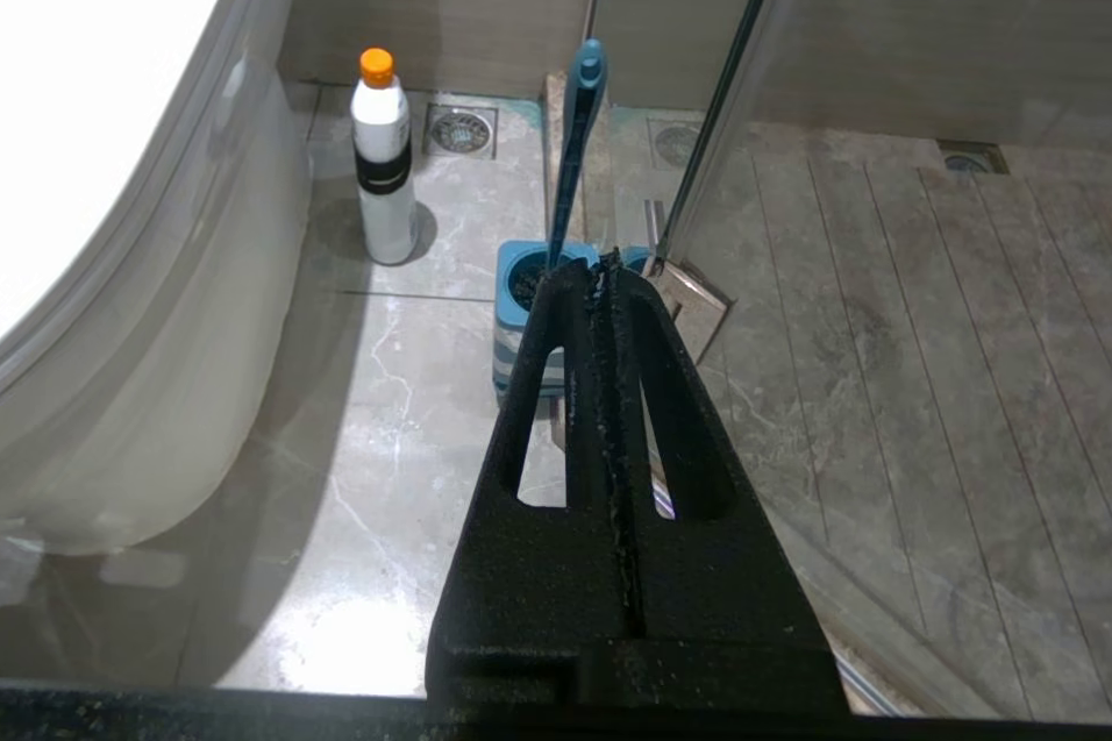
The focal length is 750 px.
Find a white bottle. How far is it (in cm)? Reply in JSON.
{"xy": [383, 172], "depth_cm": 78.5}
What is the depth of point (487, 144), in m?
1.031
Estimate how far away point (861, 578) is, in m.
0.707
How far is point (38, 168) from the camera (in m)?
0.395
